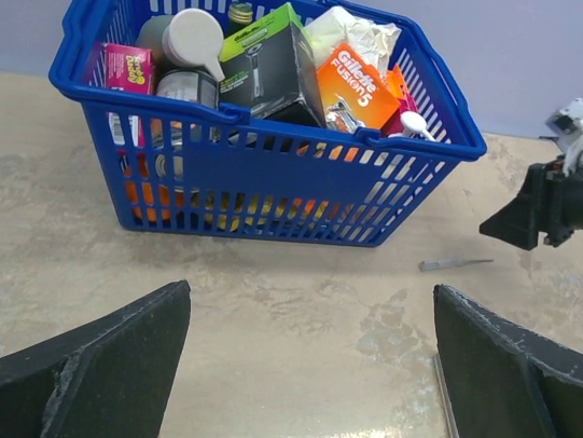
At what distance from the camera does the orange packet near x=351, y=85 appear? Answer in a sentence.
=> The camera depth at the orange packet near x=351, y=85 is 48.6 centimetres.
